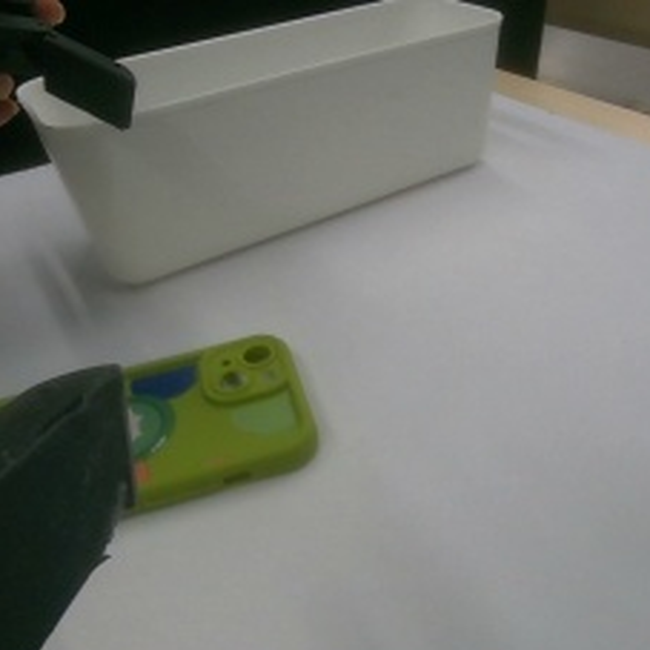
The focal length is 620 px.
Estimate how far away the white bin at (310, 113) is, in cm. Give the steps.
Actual span: about 25.7 cm
Edges: (67, 186), (490, 83)
Apparent span = sqrt((490 - 67)^2 + (186 - 83)^2) = 435 px
Distance from the camera = focal length * actual span / apparent span = 620 * 25.7 / 435 = 36.6 cm
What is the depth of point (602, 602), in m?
0.197
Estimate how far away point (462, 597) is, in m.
0.201
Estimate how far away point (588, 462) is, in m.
0.239
